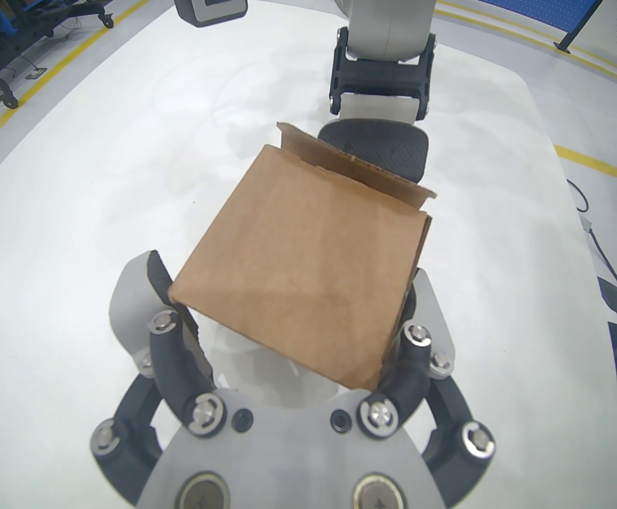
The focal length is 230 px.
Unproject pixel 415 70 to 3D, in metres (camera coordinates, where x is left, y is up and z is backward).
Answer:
(-0.060, 0.093, -0.108)

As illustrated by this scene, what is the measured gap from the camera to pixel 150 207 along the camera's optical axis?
0.618ft

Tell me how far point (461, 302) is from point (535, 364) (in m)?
0.072

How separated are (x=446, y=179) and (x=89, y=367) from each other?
335mm

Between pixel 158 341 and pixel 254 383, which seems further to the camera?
pixel 254 383

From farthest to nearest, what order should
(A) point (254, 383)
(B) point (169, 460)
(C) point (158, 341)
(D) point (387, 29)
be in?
(A) point (254, 383)
(D) point (387, 29)
(C) point (158, 341)
(B) point (169, 460)

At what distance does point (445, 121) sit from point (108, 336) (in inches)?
15.52

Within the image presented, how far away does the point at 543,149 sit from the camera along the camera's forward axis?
10.53 inches

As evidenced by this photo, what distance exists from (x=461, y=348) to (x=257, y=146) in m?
0.243

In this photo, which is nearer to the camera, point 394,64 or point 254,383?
point 394,64

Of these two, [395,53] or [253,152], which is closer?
[395,53]

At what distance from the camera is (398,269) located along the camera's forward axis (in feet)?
0.317

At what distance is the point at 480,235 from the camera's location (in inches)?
8.07

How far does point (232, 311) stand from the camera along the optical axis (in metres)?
0.081

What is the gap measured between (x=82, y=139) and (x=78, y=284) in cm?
15.7

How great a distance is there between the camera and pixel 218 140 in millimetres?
224

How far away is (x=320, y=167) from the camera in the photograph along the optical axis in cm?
11.2

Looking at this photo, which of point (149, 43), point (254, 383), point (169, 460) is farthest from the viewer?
point (149, 43)

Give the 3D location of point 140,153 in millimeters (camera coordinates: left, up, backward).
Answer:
(146, 99, -211)

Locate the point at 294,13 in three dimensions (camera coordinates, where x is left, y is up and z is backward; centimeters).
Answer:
(0.1, 39.7, -34.9)

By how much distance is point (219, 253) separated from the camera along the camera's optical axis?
8.9 centimetres

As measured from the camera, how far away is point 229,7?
4.58 inches

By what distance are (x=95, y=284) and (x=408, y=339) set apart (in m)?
0.200
